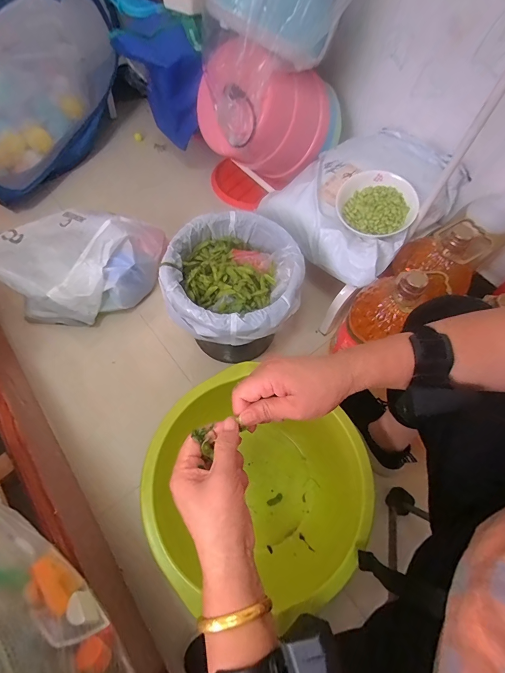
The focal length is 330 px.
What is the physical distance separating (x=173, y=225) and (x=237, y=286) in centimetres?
95.6

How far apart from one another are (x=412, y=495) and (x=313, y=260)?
584 millimetres

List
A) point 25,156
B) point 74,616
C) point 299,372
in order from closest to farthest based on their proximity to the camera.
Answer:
point 299,372 < point 74,616 < point 25,156

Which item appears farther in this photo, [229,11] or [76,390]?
[76,390]

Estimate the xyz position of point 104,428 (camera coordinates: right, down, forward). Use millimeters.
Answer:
(-358, 222, 806)

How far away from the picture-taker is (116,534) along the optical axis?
70.2cm

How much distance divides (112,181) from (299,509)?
1329 mm

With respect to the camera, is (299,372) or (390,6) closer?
(299,372)

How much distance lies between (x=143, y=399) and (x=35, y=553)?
425mm

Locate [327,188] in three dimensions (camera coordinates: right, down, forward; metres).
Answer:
(0.189, -0.372, 0.837)

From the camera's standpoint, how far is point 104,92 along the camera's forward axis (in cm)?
117.6

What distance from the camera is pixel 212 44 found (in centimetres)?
74.4

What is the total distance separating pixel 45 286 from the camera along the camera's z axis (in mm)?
819

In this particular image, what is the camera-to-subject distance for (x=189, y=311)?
617 mm

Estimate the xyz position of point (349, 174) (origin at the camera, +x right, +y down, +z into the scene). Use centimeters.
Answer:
(24.3, -40.6, 83.6)

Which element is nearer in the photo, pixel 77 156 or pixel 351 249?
pixel 351 249

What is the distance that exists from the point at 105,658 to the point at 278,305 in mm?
550

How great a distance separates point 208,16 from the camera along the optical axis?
72.7 centimetres

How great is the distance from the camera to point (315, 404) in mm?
307

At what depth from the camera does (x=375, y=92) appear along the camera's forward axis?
103.7 cm

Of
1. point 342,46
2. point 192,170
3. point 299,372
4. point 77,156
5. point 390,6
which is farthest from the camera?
point 192,170

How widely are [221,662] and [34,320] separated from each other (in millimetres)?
903

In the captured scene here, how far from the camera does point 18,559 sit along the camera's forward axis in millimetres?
433
